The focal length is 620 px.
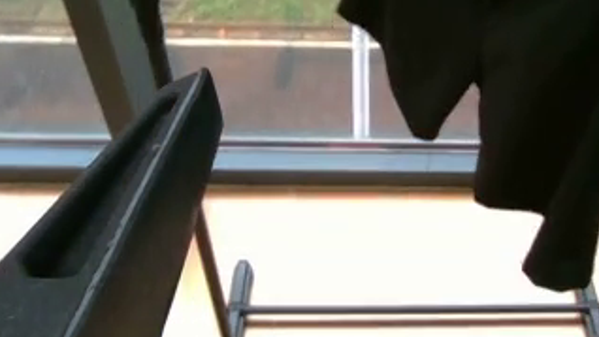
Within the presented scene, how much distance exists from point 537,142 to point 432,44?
176mm

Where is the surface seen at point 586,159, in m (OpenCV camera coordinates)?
(0.292, -0.009, 0.589)

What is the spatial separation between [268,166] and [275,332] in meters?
0.43

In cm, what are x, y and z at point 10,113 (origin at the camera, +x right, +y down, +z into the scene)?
(-67.9, -13.6, 158.6)

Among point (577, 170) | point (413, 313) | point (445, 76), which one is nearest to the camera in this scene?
point (577, 170)

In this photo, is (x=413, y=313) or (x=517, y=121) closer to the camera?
(x=517, y=121)

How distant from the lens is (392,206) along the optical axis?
1.52 m

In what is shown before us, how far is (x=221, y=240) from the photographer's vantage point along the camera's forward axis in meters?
1.47

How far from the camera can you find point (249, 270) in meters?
1.38

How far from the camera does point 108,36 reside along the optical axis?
1182mm

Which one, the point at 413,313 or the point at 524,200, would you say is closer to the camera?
the point at 524,200

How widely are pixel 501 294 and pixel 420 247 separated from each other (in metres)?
0.21

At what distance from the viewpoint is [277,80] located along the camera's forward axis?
144.4 centimetres

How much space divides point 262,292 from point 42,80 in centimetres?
70.8

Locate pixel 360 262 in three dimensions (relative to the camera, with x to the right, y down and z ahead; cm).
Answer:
(14.0, 20.9, 139.4)

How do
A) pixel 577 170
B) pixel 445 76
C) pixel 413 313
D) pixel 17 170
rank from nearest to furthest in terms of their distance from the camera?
1. pixel 577 170
2. pixel 445 76
3. pixel 413 313
4. pixel 17 170

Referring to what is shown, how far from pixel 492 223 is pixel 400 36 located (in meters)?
0.84

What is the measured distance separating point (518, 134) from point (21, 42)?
117.0 centimetres

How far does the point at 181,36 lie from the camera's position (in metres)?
1.38

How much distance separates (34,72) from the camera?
4.893 feet

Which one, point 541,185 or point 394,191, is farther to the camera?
point 394,191

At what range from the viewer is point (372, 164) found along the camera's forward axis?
61.19 inches

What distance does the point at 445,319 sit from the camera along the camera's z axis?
1.28 m
